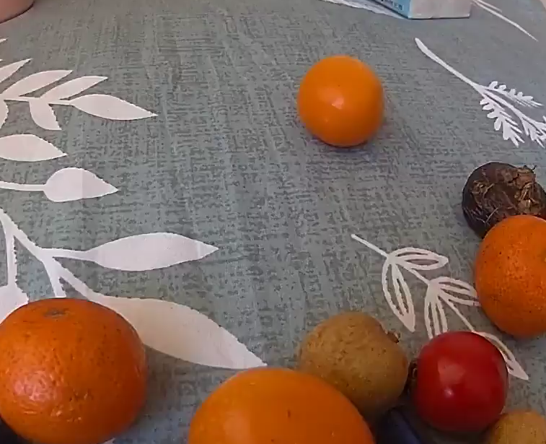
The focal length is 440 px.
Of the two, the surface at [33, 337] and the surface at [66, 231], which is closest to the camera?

surface at [33, 337]

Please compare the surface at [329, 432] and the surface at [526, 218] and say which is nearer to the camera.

surface at [329, 432]

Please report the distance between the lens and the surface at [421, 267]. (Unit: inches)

5.9

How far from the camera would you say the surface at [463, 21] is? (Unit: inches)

13.3

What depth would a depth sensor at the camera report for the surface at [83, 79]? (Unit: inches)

8.2

